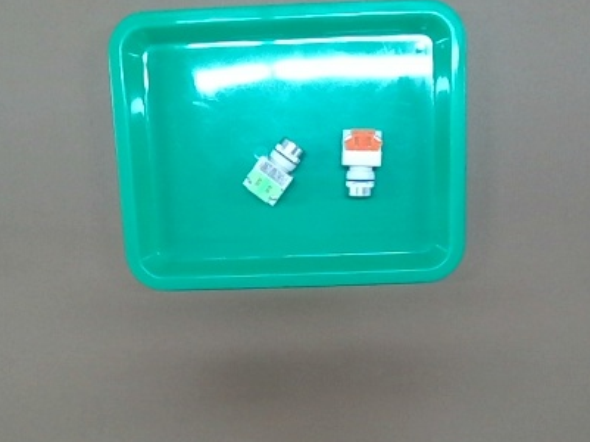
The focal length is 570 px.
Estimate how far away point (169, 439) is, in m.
0.618
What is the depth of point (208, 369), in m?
0.604
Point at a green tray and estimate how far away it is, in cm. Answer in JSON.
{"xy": [214, 86], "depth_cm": 56.0}
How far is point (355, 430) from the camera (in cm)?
61.1
